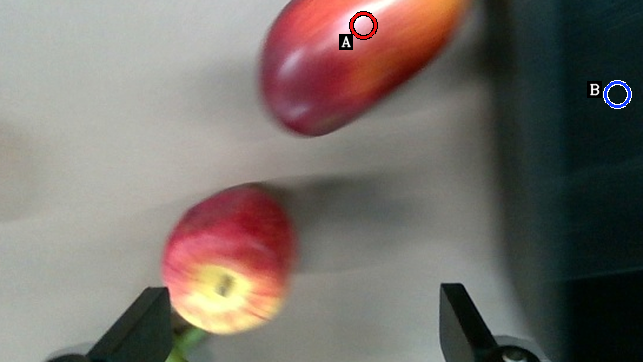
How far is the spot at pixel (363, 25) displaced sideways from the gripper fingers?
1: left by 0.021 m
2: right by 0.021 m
2
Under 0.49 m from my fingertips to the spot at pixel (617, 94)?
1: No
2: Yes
2
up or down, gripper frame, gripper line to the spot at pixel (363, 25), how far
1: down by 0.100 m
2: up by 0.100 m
2
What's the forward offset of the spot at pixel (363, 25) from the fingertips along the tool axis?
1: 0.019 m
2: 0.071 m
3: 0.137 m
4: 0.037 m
4
